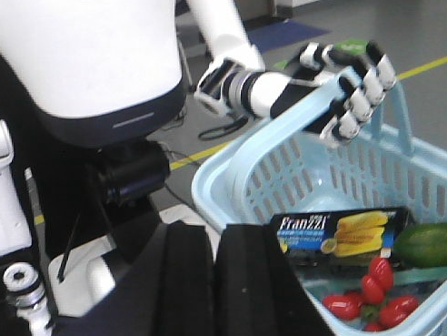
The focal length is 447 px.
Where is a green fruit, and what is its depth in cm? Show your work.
Location: (434, 244)
Edges: (434, 224), (436, 266)
Span in pixels = √((436 - 434)² + (266 - 224)²) = 42 px
Physical span ≈ 4.5 cm
Depth = focal length × physical span / span in pixels = 447 × 4.5 / 42 = 47.9 cm
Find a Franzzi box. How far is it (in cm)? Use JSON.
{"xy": [340, 232], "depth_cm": 54.2}
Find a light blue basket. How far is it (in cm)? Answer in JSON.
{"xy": [444, 178], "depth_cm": 46.6}
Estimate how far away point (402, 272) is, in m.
0.481
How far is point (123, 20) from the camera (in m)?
0.701
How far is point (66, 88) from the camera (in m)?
0.706
